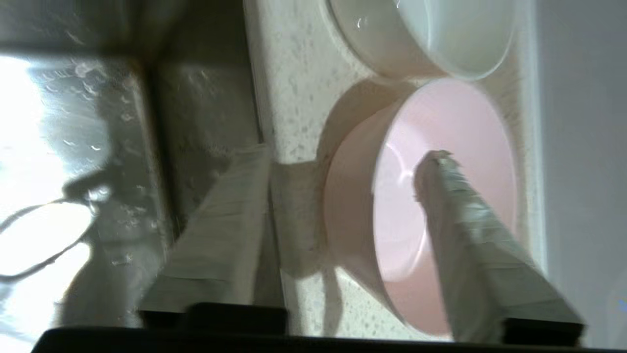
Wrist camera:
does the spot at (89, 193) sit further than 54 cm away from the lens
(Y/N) N.
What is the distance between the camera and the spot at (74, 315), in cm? The depth is 28.3 cm.
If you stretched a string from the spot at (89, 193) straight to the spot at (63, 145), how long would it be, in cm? That's roughly 4.8 cm.
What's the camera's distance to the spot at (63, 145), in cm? It's 28.0 cm away.
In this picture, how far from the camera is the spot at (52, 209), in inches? Somewhere near 10.9 in.
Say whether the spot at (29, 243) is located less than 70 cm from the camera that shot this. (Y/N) Y.
